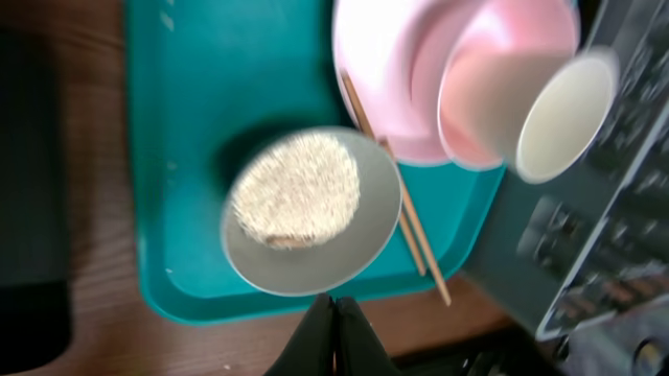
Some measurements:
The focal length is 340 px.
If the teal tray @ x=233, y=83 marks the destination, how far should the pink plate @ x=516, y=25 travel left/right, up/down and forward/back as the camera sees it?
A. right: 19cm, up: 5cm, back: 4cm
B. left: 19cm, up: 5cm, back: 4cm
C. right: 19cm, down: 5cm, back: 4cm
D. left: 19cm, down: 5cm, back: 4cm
D
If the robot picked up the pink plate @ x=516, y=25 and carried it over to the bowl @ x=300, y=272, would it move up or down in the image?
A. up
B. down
B
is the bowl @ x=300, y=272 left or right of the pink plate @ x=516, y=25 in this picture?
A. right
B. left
B
